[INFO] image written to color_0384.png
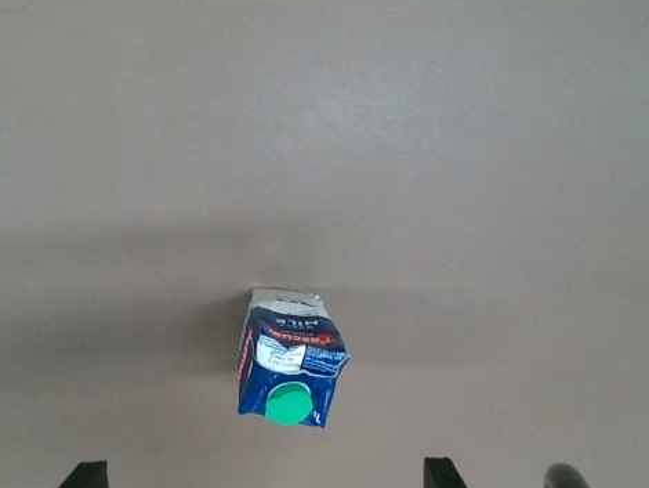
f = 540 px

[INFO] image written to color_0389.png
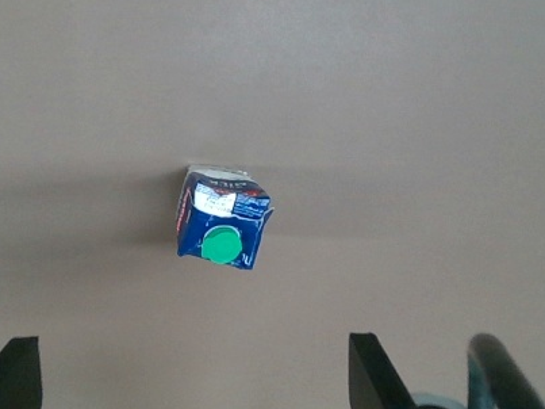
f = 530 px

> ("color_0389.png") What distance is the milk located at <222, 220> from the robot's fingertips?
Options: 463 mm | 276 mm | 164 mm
276 mm
